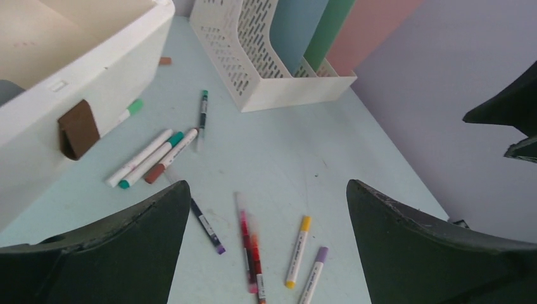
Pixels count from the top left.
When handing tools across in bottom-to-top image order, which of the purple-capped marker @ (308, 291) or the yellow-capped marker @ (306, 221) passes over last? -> the yellow-capped marker
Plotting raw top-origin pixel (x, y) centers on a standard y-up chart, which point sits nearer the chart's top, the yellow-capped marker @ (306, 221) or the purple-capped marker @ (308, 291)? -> the purple-capped marker
